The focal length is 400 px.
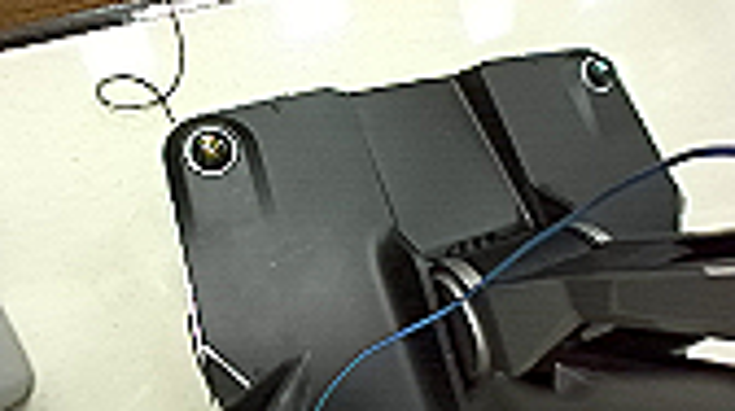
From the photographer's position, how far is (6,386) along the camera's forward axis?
54.9cm

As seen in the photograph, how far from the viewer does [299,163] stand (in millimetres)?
448

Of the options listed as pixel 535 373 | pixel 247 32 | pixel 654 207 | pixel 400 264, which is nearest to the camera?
pixel 535 373

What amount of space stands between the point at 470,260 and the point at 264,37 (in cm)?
60.9

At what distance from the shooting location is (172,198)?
40.6 centimetres

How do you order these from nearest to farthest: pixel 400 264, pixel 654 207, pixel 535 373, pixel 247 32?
pixel 535 373 < pixel 400 264 < pixel 654 207 < pixel 247 32

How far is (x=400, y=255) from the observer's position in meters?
0.417

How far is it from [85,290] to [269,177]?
0.405 metres

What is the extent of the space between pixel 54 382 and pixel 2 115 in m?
0.430

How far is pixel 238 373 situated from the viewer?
1.217 ft

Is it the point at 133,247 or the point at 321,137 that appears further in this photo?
the point at 133,247

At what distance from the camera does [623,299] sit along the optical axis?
9.67 inches

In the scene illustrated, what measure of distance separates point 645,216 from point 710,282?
1.196 ft

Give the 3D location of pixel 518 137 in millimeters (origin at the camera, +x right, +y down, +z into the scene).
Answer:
(200, -90, 525)

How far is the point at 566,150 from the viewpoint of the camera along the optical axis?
1.764 feet

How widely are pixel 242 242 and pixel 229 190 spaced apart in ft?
0.194

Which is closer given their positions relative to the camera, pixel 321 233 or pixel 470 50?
pixel 321 233

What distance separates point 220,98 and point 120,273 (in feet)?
1.109

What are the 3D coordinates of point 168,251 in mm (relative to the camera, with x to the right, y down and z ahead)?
(-322, 74, 642)

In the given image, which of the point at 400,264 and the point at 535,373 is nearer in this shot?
the point at 535,373

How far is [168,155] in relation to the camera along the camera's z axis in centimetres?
40.9

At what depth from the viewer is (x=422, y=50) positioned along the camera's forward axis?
0.838 metres

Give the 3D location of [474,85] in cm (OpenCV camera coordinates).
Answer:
(15.0, -16.9, 55.5)
